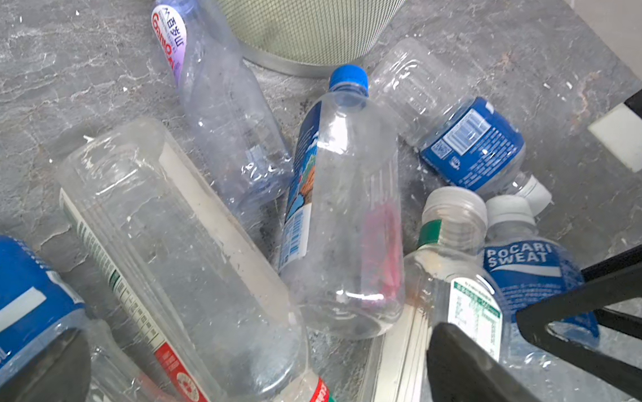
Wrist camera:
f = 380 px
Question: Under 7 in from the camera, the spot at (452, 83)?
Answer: No.

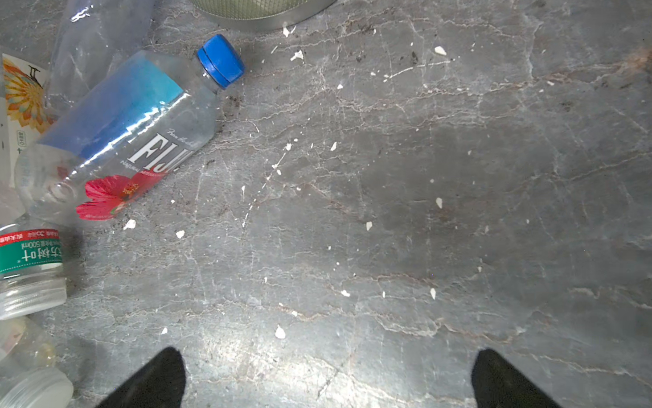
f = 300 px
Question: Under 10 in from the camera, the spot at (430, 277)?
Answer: Yes.

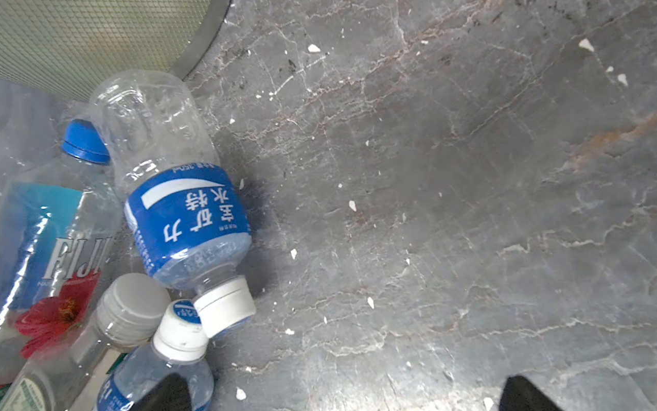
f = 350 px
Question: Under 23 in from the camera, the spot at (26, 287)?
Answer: Yes.

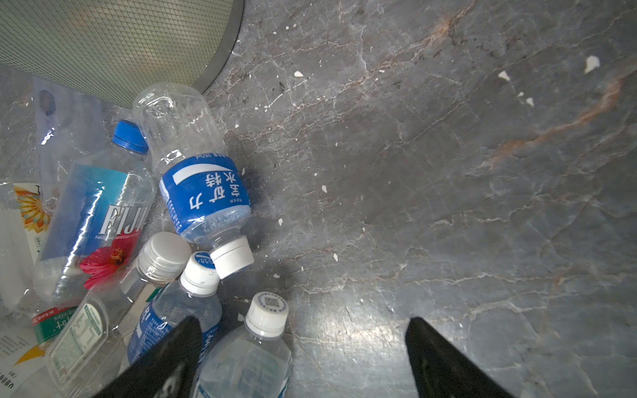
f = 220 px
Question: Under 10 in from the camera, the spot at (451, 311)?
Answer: Yes.

